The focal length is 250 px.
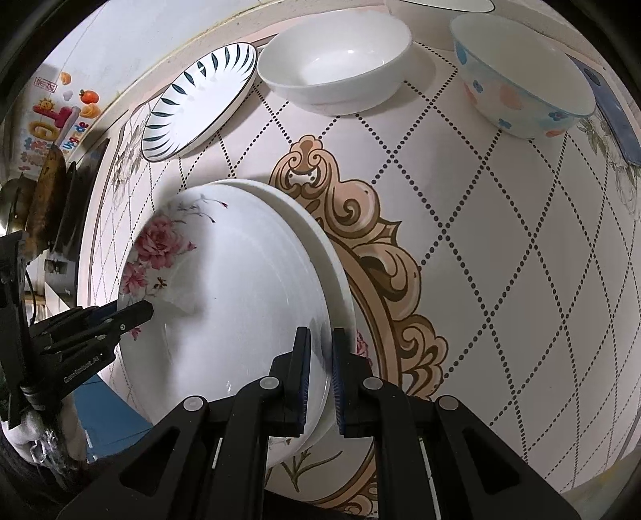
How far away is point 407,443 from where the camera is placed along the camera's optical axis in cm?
4.8

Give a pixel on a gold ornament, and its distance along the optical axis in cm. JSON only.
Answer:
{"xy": [381, 248], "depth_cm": 15.2}

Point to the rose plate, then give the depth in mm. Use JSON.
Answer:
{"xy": [224, 303], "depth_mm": 164}

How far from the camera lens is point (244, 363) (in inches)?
6.28

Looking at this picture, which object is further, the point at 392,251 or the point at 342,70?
the point at 342,70

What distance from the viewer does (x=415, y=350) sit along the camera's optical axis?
14.0cm

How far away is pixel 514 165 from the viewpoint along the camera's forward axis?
122 millimetres

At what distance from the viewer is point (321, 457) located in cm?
15.2

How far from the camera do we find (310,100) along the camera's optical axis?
0.134 m

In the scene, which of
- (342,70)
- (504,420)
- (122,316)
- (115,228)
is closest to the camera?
(504,420)

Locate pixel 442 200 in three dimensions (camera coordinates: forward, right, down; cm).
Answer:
(14.0, 7.9, -4.5)

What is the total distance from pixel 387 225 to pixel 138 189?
0.319 m

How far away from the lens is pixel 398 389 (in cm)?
6.9

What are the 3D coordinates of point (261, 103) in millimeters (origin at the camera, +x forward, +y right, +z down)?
(197, -57, -164)

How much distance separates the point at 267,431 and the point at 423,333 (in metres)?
0.112

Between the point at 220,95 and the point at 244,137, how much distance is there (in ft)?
0.331

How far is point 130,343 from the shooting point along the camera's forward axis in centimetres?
16.1

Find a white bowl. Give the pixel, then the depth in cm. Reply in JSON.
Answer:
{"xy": [336, 67], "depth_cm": 17.4}

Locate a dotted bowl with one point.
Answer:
[521,80]

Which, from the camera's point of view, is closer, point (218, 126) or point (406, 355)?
point (406, 355)

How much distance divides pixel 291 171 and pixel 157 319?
0.163 metres
